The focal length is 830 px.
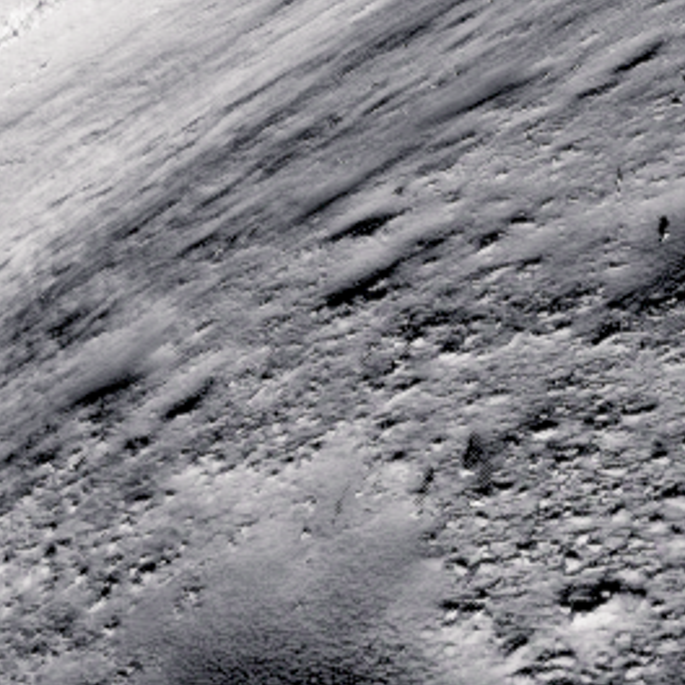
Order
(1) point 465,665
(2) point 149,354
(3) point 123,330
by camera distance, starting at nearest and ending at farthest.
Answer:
(1) point 465,665 → (2) point 149,354 → (3) point 123,330

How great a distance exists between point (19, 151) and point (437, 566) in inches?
1638

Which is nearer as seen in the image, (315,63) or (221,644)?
(221,644)

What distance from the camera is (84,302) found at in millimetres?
10504

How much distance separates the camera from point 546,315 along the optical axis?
420cm

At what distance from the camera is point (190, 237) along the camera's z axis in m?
9.86

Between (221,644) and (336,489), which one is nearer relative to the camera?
(221,644)

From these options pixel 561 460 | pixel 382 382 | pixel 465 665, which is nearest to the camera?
pixel 465 665

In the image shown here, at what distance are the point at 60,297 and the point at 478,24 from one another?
7.05 m

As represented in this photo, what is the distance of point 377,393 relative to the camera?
435 cm

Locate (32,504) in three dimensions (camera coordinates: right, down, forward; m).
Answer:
(-2.09, 1.08, 5.51)

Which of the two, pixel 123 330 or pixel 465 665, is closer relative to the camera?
pixel 465 665

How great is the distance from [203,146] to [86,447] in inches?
436

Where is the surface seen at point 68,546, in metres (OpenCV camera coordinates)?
(-1.58, 1.15, 4.77)

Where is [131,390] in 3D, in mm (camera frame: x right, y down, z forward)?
(-1605, 353, 6194)

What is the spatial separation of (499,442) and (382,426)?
0.65 meters

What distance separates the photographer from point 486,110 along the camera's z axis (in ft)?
23.6

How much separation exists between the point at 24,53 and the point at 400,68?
59844mm

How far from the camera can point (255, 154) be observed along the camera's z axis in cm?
1186

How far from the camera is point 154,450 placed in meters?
5.16

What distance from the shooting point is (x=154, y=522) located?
447 centimetres

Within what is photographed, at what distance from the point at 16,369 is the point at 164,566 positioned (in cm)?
651

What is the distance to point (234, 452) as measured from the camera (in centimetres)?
461
